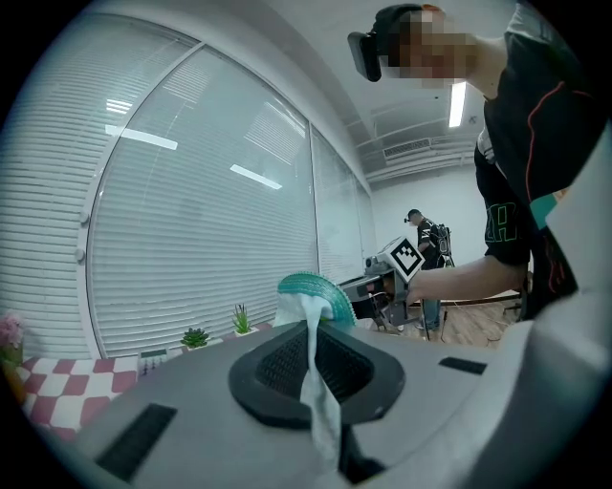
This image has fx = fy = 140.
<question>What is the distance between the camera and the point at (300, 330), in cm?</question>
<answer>8.5 cm or so.</answer>
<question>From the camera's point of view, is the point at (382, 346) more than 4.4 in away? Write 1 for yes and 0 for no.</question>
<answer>0</answer>
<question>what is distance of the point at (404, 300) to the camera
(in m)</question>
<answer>Looks like 0.223 m.</answer>
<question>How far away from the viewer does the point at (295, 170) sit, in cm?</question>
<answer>It's about 86.9 cm away.</answer>
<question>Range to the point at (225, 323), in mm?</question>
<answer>462 mm from the camera.</answer>
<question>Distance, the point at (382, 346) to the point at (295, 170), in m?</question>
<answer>They're about 0.978 m apart.</answer>
